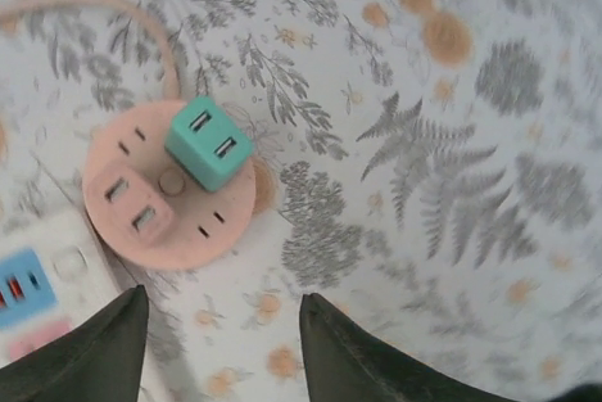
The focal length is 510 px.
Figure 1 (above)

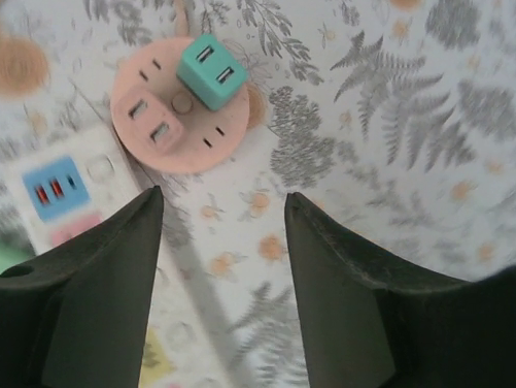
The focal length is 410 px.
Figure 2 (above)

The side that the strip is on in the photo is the left.
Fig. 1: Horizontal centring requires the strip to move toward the right.
